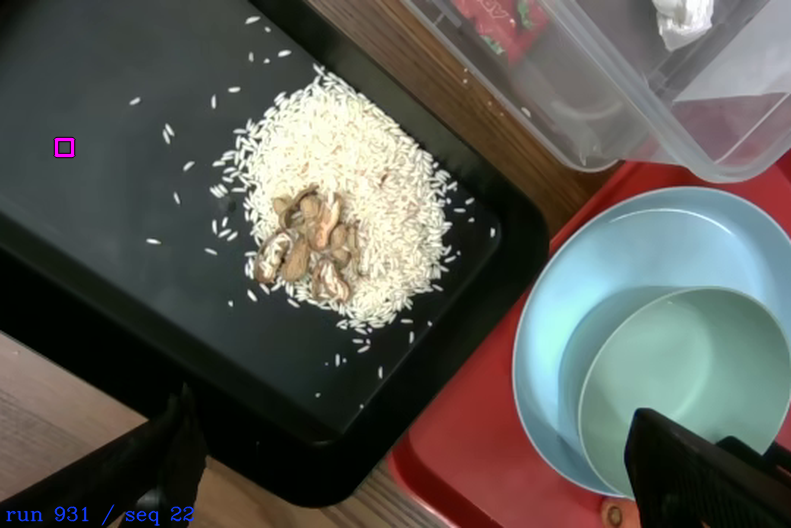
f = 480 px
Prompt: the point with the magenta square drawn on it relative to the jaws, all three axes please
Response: Left: 16.4 cm; up: 2.5 cm; forward: 15.1 cm.

